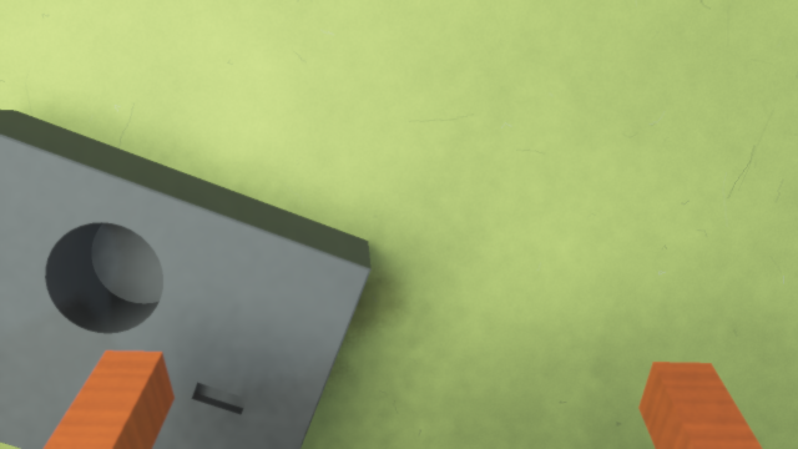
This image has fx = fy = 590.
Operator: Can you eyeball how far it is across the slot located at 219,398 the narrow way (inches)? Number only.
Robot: 0.2
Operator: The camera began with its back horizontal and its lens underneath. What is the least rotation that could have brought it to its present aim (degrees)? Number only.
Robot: 10
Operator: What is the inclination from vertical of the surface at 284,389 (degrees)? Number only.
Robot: 90
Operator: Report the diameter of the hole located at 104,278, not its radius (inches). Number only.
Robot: 1.2
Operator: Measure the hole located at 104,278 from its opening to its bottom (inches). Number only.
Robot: 1.0
